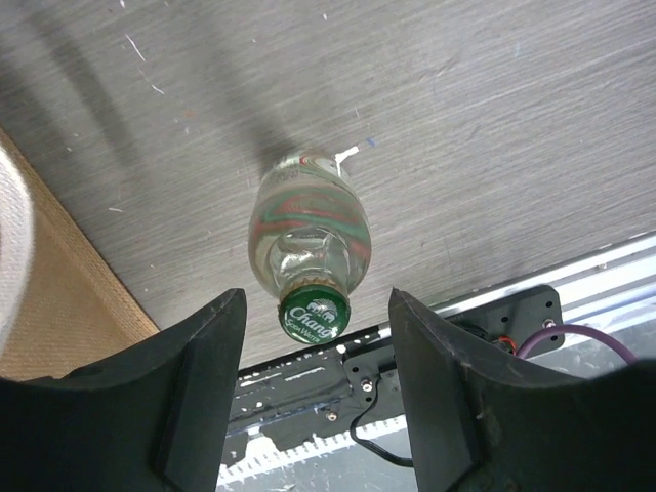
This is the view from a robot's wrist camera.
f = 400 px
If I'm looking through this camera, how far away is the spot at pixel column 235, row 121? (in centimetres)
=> The spot at pixel column 235, row 121 sits about 27.8 cm away.
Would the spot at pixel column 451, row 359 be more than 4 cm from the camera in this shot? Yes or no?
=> yes
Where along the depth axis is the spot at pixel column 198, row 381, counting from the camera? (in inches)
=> Looks like 3.7 in.
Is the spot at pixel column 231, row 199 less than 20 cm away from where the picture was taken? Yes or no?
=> no
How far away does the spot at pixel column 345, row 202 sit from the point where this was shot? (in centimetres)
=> Looks like 19.8 cm.
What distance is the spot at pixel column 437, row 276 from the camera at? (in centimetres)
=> Roughly 34.0 cm.
